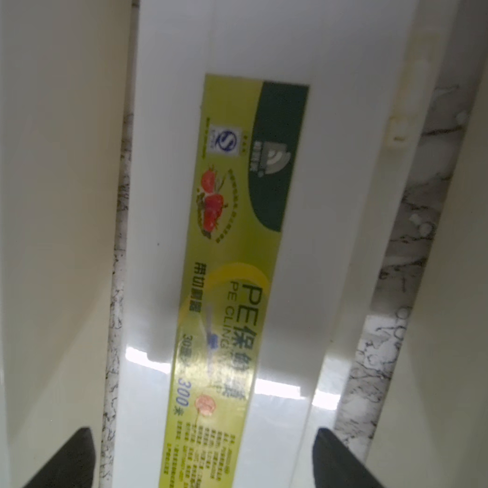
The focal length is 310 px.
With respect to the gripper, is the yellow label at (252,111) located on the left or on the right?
Relative to my fingers, the yellow label at (252,111) is on my right.
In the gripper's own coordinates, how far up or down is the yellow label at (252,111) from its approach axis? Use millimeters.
In gripper coordinates, the vertical correction needed to align with the yellow label at (252,111) is 86 mm up.
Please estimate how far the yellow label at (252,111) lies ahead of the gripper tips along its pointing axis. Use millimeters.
Measured along the approach axis, the fingertips are short of the yellow label at (252,111) by 36 mm.
